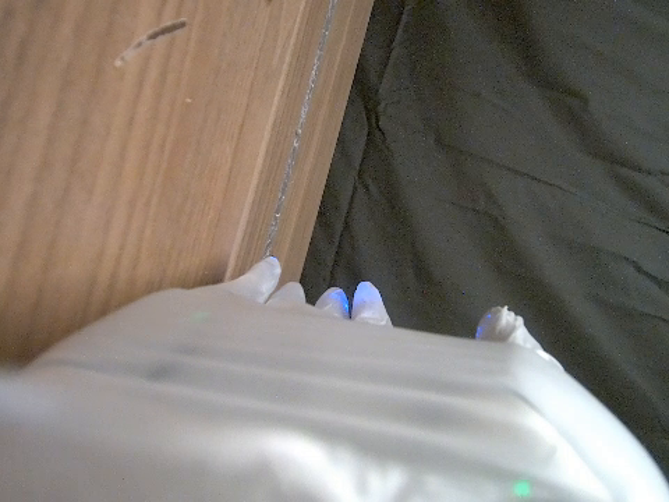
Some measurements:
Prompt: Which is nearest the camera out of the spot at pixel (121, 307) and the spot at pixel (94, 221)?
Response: the spot at pixel (94, 221)

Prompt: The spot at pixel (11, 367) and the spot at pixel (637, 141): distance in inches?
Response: 34 in

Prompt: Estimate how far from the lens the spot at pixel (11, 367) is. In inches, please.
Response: 3 in

